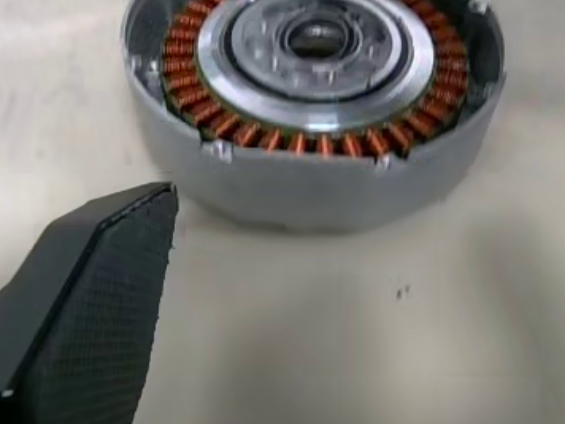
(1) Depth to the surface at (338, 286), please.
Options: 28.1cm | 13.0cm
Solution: 13.0cm
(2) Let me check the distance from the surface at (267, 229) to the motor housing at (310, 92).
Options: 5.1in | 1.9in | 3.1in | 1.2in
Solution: 1.2in
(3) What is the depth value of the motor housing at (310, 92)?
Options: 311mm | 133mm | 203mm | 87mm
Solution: 133mm
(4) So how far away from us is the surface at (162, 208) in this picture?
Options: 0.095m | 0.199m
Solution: 0.095m
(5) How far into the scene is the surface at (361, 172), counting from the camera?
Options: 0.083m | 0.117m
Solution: 0.117m
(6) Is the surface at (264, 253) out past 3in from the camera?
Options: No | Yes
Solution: Yes
